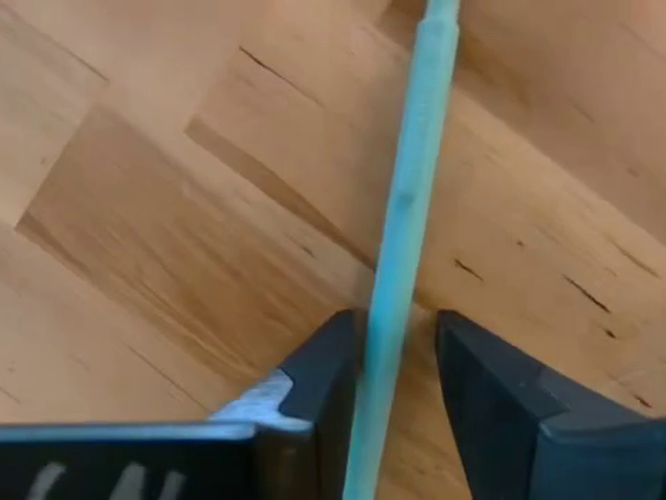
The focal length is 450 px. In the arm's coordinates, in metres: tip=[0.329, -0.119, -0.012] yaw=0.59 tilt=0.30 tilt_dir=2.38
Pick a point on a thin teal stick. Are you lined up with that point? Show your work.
Thin teal stick: pixel (403, 209)
Spot straight below the gripper: (403, 326)
Gap right in the image ≈ 0.000 m
Gap up in the image ≈ 0.028 m
Image right, in the arm's axes = (cos(yaw), sin(yaw)) = (cos(0.59), sin(0.59)) = (0.831, 0.556)
Image up, in the arm's axes = (-sin(yaw), cos(yaw)) = (-0.556, 0.831)
Move = gap right * image right + gap up * image up = 0.000 * (0.831, 0.556) + 0.028 * (-0.556, 0.831) = (-0.016, 0.023) m
New position = tip + move = (0.329, -0.119) + (-0.016, 0.023) = (0.313, -0.096) m
Distance to move = sqrt((-0.016)^2 + 0.023^2) = 0.028 m
Lined up (within 0.02 m)? 0.028 >= 0.02, so no
